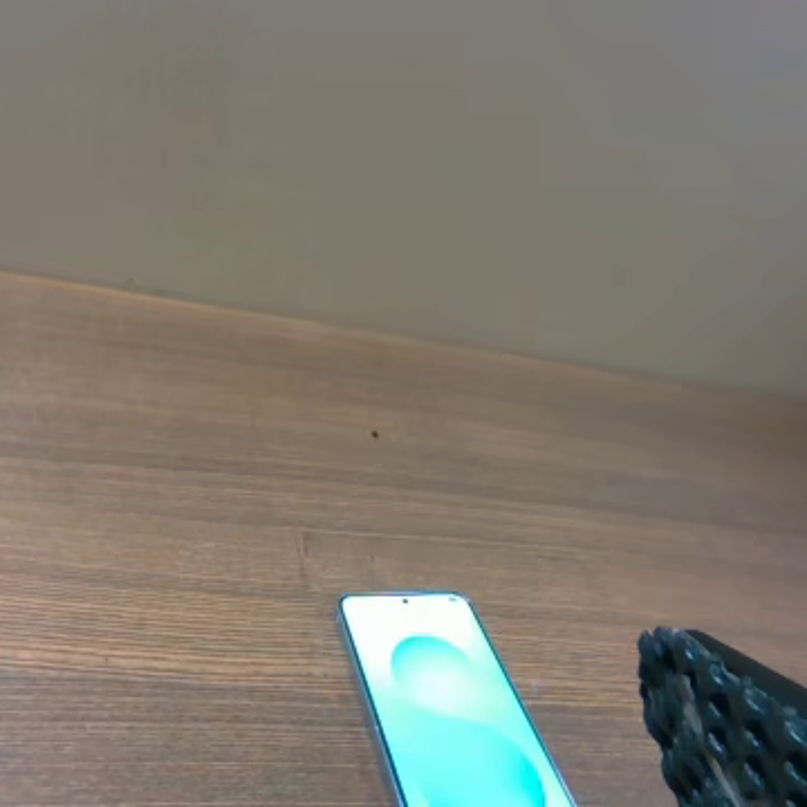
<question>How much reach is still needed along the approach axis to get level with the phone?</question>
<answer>14.5 centimeters</answer>
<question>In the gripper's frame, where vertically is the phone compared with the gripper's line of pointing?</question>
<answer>down by 17.3 centimeters</answer>
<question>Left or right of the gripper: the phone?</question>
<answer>right</answer>
